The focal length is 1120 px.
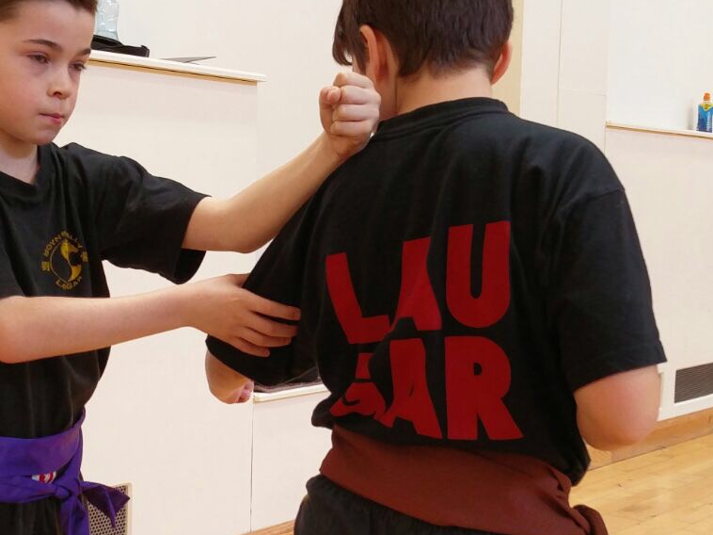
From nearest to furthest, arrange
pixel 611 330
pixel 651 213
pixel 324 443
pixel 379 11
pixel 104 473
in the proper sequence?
pixel 611 330 < pixel 379 11 < pixel 104 473 < pixel 324 443 < pixel 651 213

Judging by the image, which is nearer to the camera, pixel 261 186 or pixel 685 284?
pixel 261 186

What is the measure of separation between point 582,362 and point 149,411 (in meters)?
1.76

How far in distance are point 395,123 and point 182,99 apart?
1546 millimetres

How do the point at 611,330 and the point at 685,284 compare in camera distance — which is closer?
the point at 611,330

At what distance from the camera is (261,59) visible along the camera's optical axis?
3.13 m

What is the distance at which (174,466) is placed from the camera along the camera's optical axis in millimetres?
2565

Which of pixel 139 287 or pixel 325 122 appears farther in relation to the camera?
pixel 139 287

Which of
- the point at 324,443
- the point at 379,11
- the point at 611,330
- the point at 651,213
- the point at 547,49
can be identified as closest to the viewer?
the point at 611,330

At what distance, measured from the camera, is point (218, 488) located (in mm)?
2679

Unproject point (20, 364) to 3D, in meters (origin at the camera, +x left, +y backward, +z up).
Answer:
(0.36, -1.18, -0.10)

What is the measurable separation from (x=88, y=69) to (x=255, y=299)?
4.43 ft

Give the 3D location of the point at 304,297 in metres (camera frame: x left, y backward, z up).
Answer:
(0.05, -1.07, -0.03)

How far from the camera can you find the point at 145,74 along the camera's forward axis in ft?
7.92

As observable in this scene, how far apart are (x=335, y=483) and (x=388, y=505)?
84mm

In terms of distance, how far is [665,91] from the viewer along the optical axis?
4.84 meters

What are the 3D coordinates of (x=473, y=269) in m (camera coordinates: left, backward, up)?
(-0.10, -0.93, 0.00)

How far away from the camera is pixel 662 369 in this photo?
15.0ft

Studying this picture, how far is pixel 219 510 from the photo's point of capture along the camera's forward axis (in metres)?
2.69

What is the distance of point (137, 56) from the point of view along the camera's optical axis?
7.89 ft

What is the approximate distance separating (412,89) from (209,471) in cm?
178

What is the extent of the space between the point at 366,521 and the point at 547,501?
6.4 inches

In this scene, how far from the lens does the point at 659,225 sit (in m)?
4.32
